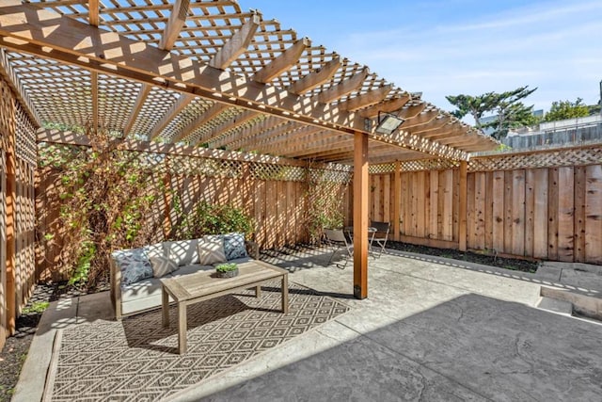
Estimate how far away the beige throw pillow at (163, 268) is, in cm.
335.4
